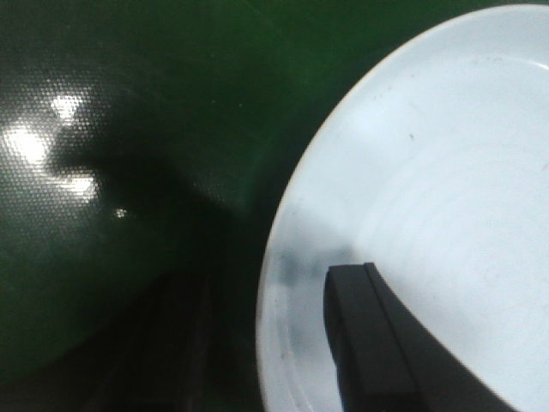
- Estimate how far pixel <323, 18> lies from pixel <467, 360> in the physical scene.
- 0.138 m
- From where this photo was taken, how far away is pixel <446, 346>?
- 0.162 m
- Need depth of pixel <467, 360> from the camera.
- 0.166 m
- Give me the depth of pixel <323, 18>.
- 0.132 m
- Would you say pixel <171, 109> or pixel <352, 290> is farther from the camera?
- pixel <171, 109>
